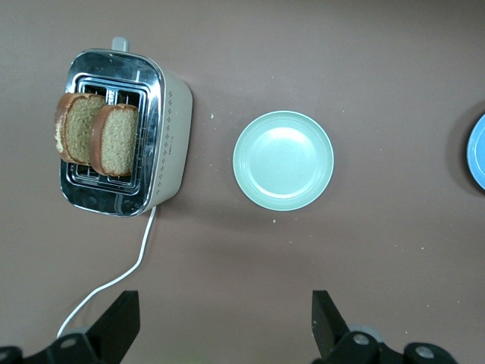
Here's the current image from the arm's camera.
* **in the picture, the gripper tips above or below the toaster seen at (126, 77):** below
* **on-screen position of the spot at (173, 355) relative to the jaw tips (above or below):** below
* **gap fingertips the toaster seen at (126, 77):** 14.9 in
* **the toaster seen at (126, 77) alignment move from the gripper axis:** left: 6.4 in, then up: 7.7 in
